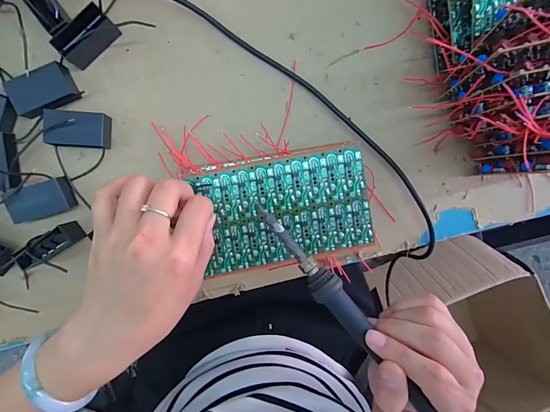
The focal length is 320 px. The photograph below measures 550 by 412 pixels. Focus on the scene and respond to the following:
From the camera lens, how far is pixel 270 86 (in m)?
0.303

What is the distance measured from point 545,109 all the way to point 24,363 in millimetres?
422

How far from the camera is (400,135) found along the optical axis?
315 millimetres

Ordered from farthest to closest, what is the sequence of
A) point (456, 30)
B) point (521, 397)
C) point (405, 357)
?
point (521, 397), point (456, 30), point (405, 357)

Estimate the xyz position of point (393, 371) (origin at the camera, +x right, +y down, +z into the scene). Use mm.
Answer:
(75, 104, 199)

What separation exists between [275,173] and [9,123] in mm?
230

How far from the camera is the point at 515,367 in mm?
953

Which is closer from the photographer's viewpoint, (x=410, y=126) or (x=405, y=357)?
(x=405, y=357)

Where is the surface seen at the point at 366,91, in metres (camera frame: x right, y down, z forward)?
(0.088, -0.110, 0.311)

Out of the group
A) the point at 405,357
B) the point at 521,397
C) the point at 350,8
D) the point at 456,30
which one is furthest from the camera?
the point at 521,397

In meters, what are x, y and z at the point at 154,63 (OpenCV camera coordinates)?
(-0.108, -0.128, 0.295)

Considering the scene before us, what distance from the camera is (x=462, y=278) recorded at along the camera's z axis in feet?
2.695

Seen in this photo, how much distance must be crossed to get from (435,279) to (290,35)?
769mm

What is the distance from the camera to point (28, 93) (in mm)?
271

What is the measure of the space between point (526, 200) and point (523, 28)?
0.181 metres

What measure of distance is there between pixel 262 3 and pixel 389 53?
0.414 feet

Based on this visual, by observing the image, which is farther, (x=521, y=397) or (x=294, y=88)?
(x=521, y=397)

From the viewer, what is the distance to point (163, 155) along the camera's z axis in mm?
300

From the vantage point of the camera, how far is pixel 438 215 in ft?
1.067

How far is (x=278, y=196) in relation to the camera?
288 mm

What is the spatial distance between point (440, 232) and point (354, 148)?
128 mm

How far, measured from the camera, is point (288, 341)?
407 millimetres

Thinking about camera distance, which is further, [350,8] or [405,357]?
[350,8]
